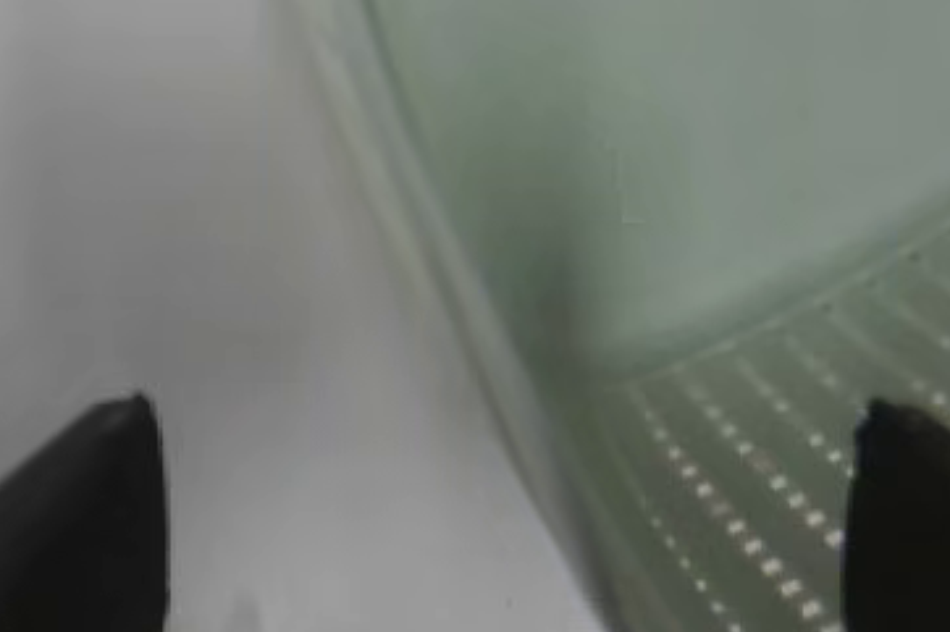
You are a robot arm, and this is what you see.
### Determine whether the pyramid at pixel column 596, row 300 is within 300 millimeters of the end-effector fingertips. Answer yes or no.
This photo doesn't show any pyramid.

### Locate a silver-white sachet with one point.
No silver-white sachet in view, so I can't say.

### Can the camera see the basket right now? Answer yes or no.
Yes

